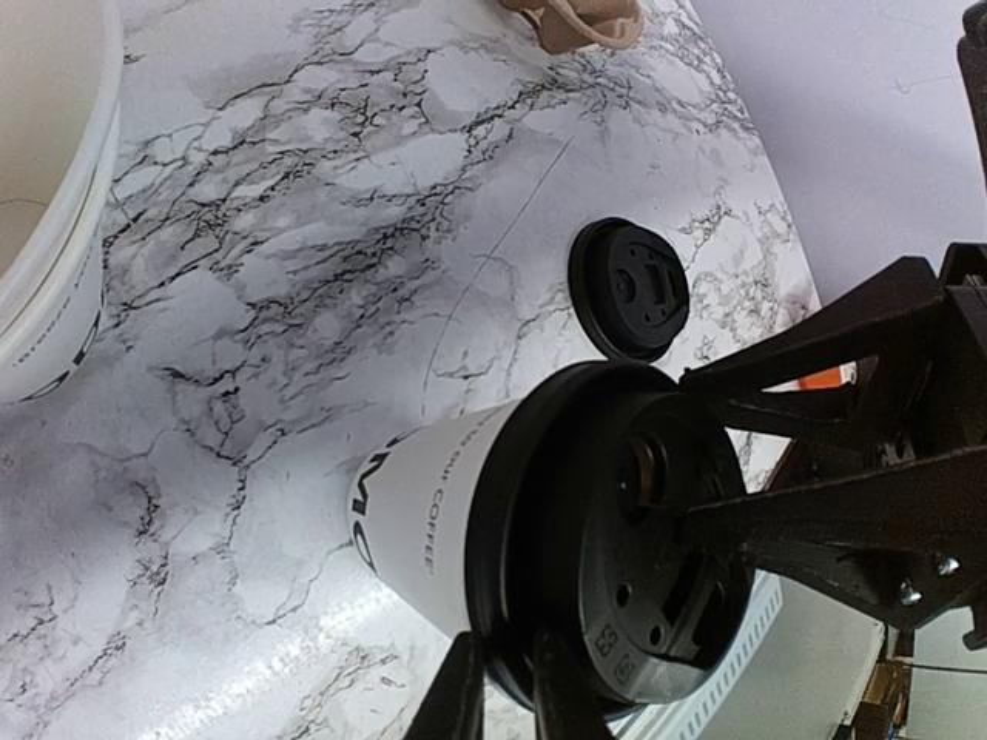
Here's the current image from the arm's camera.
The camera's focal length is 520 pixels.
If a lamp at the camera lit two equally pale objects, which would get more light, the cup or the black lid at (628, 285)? The cup
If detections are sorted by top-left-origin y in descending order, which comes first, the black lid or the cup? The cup
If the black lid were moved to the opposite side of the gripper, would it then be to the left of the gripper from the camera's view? Yes
